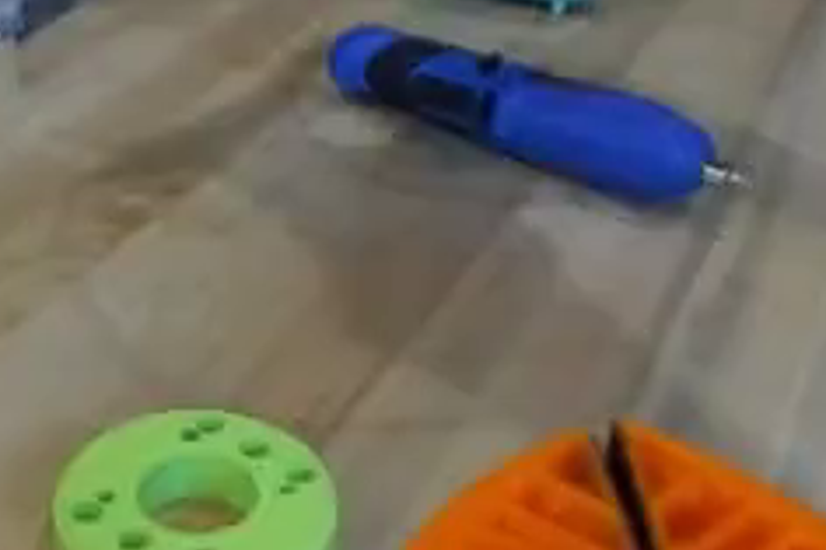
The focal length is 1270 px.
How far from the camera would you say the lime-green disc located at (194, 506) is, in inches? 16.3 in
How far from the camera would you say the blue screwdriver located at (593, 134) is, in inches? 23.3 in
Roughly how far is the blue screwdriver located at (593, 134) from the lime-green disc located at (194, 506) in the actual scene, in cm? 29.3 cm
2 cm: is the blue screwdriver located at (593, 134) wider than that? yes
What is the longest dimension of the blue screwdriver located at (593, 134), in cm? 21.0 cm
